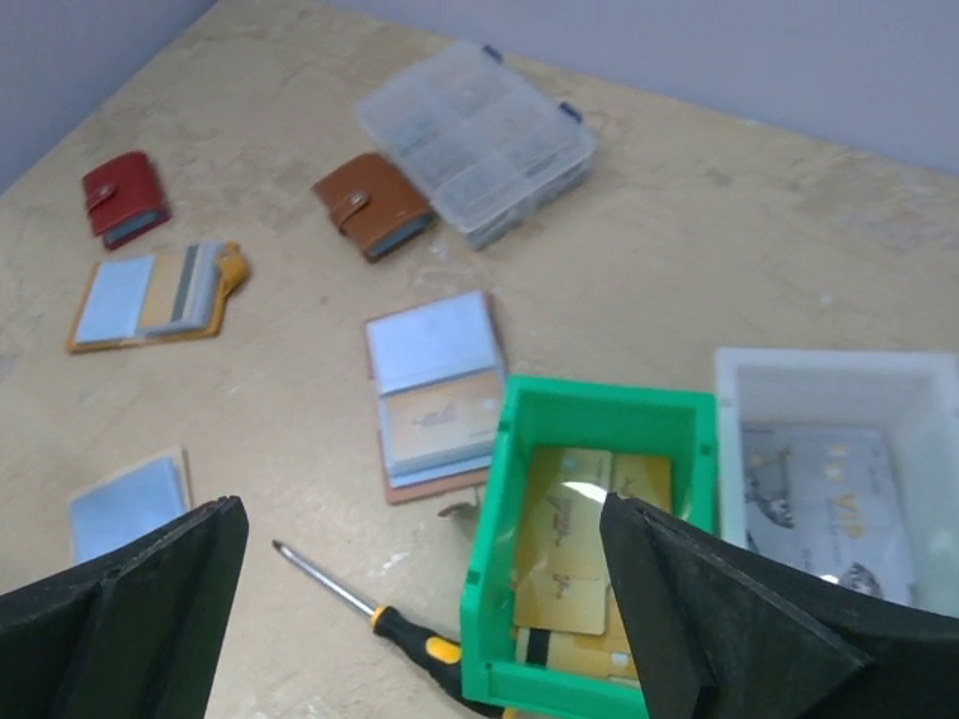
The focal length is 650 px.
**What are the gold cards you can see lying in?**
The green bin

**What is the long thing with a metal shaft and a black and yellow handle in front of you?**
It is a screwdriver.

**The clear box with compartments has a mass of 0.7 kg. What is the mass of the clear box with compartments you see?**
0.7 kg

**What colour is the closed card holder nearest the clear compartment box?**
Brown

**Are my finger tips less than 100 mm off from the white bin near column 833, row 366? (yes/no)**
No.

